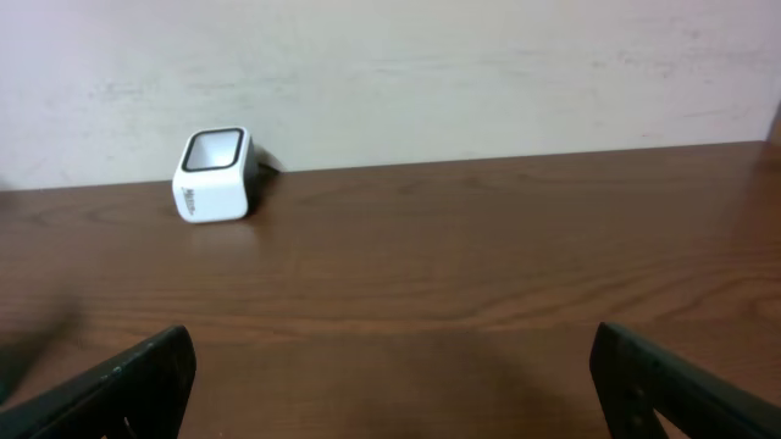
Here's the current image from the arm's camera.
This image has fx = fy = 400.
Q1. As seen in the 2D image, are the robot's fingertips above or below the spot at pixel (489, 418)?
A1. above

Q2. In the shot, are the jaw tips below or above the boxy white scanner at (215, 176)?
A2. below

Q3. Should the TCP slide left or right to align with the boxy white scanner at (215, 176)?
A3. left

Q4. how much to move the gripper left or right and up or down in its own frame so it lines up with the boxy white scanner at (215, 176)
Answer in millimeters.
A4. 212 millimeters to the left, then 83 millimeters down

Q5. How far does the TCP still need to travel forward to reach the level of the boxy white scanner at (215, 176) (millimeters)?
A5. 386 millimeters

